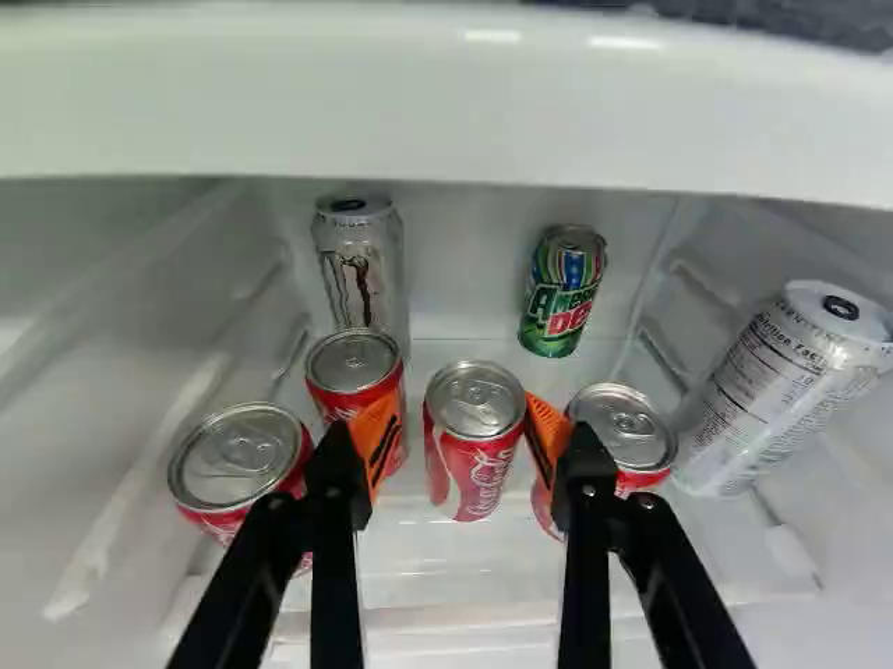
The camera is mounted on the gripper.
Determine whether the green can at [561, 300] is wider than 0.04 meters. yes
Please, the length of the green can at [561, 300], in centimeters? approx. 12.8 centimeters
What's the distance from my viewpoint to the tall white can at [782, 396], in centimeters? approx. 17.6 centimeters
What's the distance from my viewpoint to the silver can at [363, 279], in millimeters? approx. 246 millimeters
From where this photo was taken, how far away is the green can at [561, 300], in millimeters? approx. 300 millimeters
